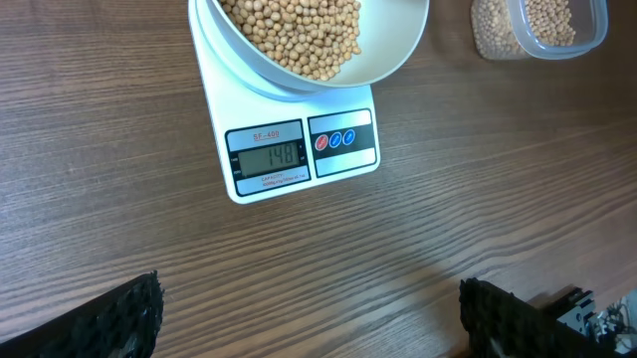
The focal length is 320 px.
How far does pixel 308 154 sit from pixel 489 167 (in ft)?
0.835

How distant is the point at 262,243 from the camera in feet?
0.949

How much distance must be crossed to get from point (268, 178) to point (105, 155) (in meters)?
0.124

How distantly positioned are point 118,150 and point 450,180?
337 millimetres

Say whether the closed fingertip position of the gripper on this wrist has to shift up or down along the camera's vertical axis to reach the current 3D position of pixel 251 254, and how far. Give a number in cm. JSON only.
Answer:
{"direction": "down", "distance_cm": 3.2}

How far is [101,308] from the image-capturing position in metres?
0.070

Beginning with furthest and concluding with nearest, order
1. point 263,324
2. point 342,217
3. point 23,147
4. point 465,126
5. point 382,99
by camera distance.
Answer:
point 465,126 > point 382,99 > point 342,217 > point 263,324 > point 23,147

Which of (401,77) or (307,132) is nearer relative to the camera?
(307,132)

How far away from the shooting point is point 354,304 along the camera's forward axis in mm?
326

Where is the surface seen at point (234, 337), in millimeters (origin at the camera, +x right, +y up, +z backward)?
(-74, -137, -278)

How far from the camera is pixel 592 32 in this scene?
0.393 metres

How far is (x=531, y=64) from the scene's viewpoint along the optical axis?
44.6 centimetres

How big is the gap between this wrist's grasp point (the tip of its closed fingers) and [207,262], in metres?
0.201

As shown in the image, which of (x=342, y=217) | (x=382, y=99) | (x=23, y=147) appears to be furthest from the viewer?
(x=382, y=99)

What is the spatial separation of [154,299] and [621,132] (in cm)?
72.2

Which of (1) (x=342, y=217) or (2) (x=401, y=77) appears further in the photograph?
(2) (x=401, y=77)

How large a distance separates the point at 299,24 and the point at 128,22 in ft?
0.436

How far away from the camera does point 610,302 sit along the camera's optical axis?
518 mm

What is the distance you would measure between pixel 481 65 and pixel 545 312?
34.6 centimetres

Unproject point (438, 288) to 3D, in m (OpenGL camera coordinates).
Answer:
(0.137, -0.126, -0.371)

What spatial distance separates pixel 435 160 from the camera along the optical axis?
0.372 m

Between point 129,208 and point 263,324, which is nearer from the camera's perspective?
point 129,208

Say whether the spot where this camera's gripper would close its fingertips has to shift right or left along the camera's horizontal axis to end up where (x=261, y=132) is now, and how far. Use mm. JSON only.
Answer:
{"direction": "left", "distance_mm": 47}

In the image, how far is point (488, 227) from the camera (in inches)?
15.99

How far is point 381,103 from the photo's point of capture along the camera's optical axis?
342 millimetres

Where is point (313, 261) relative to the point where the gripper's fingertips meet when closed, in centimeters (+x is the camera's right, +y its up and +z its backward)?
(-0.5, -4.4, -21.4)

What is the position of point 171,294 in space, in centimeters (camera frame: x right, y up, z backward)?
(-11.9, -9.3, -25.9)
